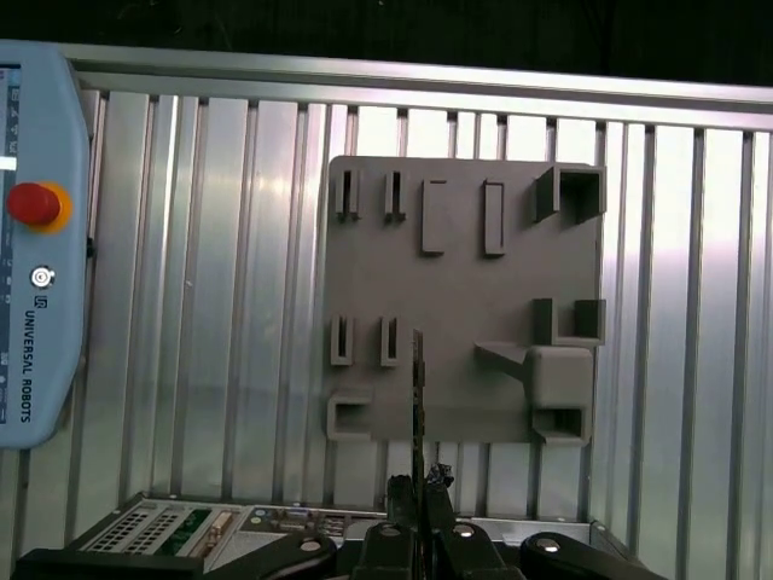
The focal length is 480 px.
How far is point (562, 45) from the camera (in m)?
1.17
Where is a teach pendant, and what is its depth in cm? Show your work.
Position in the image: (36, 242)
Endpoints: (44, 45), (44, 441)
Span in the image = 441 - 45 = 396 px
Physical span: about 28.5 cm
Depth = focal length * physical span / span in the image = 480 * 28.5 / 396 = 34.5 cm
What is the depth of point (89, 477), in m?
0.36
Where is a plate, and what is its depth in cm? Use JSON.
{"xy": [459, 291], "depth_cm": 36.5}
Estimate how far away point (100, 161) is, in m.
0.37
